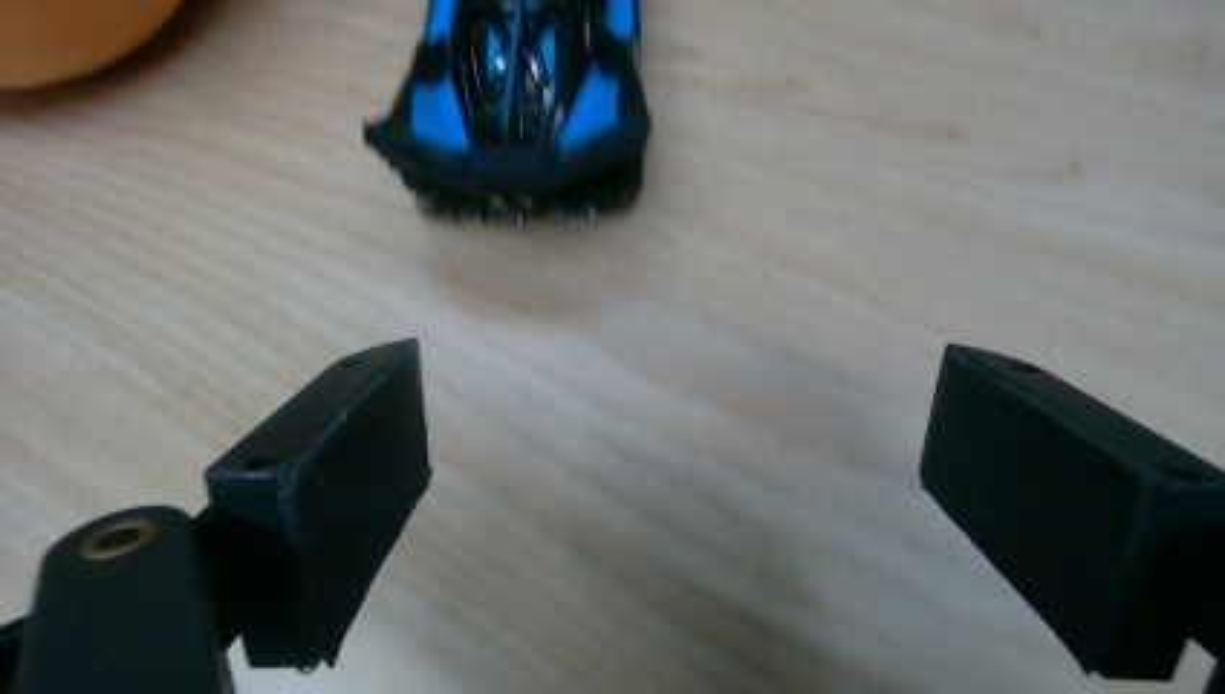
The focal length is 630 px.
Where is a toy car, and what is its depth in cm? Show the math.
Position in the image: (512, 134)
Opposite edges: (391, 111), (645, 111)
Apparent size = 645 - 391 = 254 px
Real size ≈ 6.4 cm
Depth = focal length · real size / apparent size = 630 · 6.4 / 254 = 15.9 cm
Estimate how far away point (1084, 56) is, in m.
0.199
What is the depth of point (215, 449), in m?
0.145
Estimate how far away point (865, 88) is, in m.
0.195
